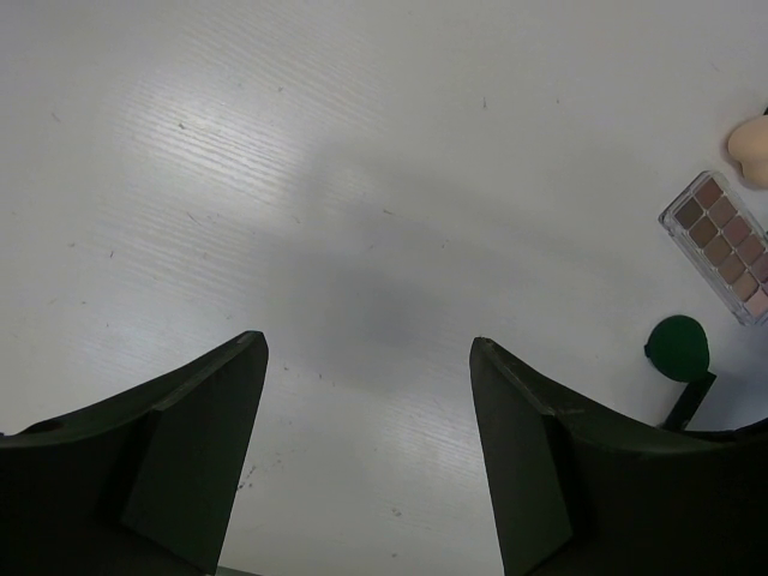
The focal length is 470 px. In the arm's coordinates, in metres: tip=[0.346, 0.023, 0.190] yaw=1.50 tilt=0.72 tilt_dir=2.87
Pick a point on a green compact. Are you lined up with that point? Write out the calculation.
Green compact: pixel (678, 348)
Spot straight below the gripper: (331, 271)
Gap right in the picture ≈ 0.274 m
Gap up in the picture ≈ -0.067 m
Picture right, in the arm's axes = (cos(yaw), sin(yaw)) = (cos(1.50), sin(1.50)) = (0.071, 0.997)
Picture up, in the arm's axes = (-sin(yaw), cos(yaw)) = (-0.997, 0.071)
Move = gap right × picture right + gap up × picture up = 0.274 × (0.071, 0.997) + (-0.067) × (-0.997, 0.071) = (0.086, 0.268) m
Target = tip + move = (0.346, 0.023) + (0.086, 0.268) = (0.432, 0.291) m
Length of the move = √(0.086² + 0.268²) = 0.281 m
Lined up (within 0.02 m)? 0.281 ≥ 0.02, so no
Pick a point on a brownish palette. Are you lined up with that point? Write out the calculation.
Brownish palette: pixel (724, 247)
Spot straight below the gripper: (331, 271)
Gap right in the picture ≈ 0.301 m
Gap up in the picture ≈ 0.014 m
Picture right, in the arm's axes = (cos(yaw), sin(yaw)) = (cos(1.50), sin(1.50)) = (0.071, 0.997)
Picture up, in the arm's axes = (-sin(yaw), cos(yaw)) = (-0.997, 0.071)
Move = gap right × picture right + gap up × picture up = 0.301 × (0.071, 0.997) + 0.014 × (-0.997, 0.071) = (0.007, 0.301) m
Target = tip + move = (0.346, 0.023) + (0.007, 0.301) = (0.353, 0.324) m
Length of the move = √(0.007² + 0.301²) = 0.301 m
Lined up (within 0.02 m)? 0.301 ≥ 0.02, so no
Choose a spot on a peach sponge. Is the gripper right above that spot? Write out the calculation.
Peach sponge: pixel (753, 143)
Spot straight below the gripper: (331, 271)
Gap right in the picture ≈ 0.290 m
Gap up in the picture ≈ 0.088 m
Picture right, in the arm's axes = (cos(yaw), sin(yaw)) = (cos(1.50), sin(1.50)) = (0.071, 0.997)
Picture up, in the arm's axes = (-sin(yaw), cos(yaw)) = (-0.997, 0.071)
Move = gap right × picture right + gap up × picture up = 0.290 × (0.071, 0.997) + 0.088 × (-0.997, 0.071) = (-0.067, 0.295) m
Target = tip + move = (0.346, 0.023) + (-0.067, 0.295) = (0.279, 0.318) m
Length of the move = √((-0.067)² + 0.295²) = 0.303 m
Lined up (within 0.02 m)? 0.303 ≥ 0.02, so no
